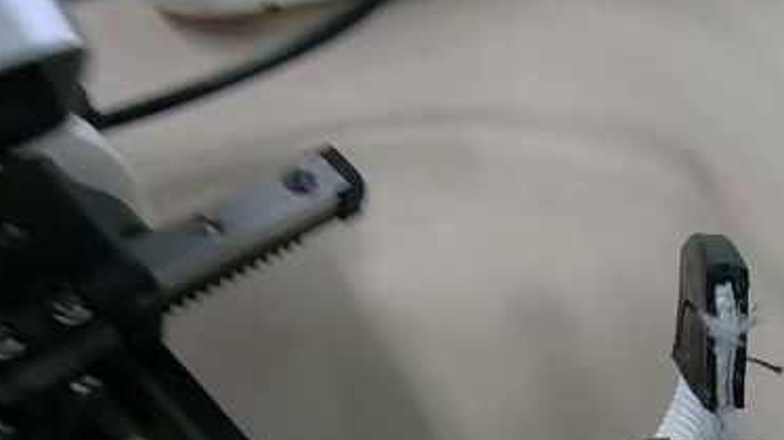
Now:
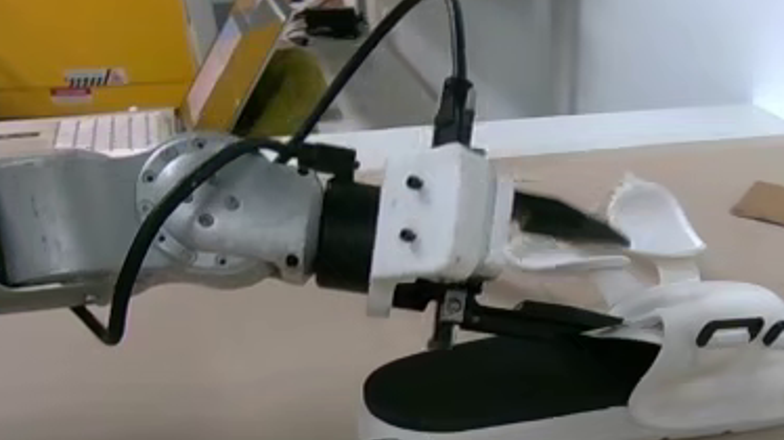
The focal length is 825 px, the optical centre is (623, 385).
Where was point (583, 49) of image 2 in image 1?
out of view
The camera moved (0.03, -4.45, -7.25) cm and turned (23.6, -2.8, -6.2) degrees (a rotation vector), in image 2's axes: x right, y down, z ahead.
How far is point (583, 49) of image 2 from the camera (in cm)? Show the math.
Same point in image 1: out of view, so can't triangulate
Depth by eye ≈ 127.9 cm
